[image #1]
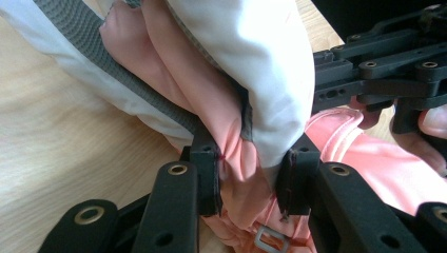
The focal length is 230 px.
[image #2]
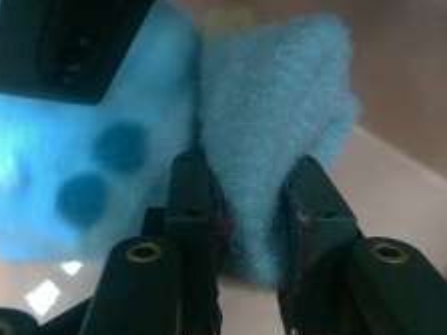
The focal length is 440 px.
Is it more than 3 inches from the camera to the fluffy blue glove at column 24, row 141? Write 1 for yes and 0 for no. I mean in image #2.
1
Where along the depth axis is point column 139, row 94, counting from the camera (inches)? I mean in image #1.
about 3.6 inches
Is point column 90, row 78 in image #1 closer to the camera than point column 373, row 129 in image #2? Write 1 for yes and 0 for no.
1
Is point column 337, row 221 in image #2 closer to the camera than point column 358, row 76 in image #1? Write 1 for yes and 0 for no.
1
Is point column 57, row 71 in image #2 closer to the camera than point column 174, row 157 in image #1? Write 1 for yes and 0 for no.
1
